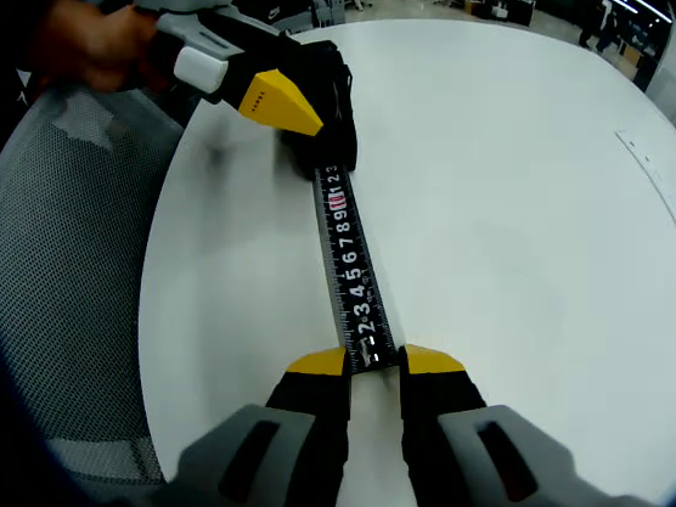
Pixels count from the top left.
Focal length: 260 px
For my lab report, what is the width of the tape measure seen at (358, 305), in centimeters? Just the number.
2.5
